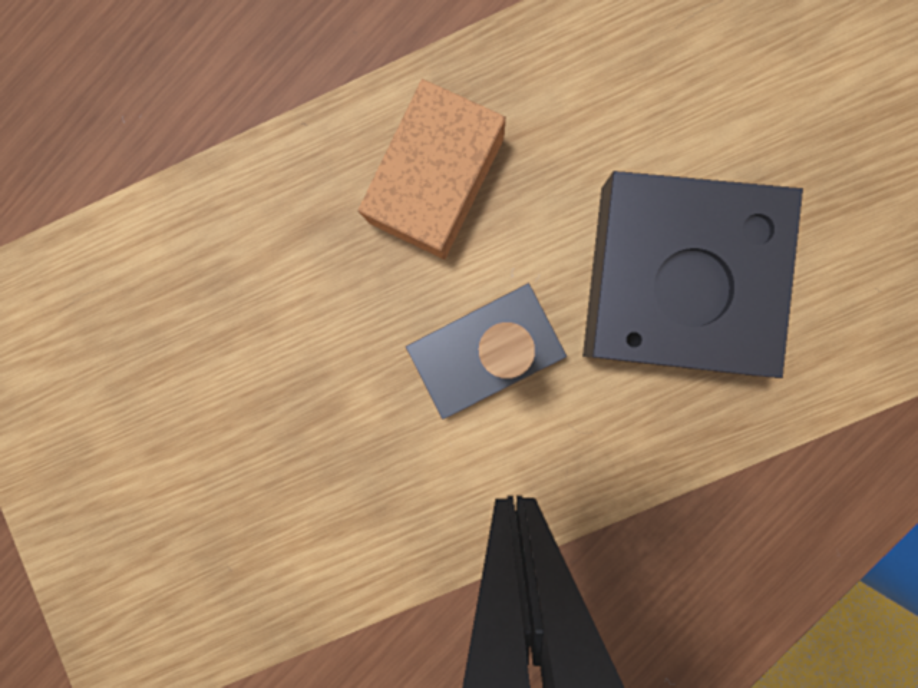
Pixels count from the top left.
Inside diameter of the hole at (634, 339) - 0.7 cm
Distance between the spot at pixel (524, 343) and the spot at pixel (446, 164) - 10.0 cm
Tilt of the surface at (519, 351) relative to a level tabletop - 0°
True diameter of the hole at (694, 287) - 3.5 cm
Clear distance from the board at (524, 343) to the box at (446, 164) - 3.0 cm
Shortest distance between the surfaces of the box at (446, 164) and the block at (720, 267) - 5.4 cm
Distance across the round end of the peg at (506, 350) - 2.0 cm
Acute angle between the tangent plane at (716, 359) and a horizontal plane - 0°
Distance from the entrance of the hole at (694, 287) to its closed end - 0.5 cm
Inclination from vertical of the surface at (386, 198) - 90°
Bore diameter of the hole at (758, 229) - 1.4 cm
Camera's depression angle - 87°
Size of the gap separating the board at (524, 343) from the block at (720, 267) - 0.9 cm
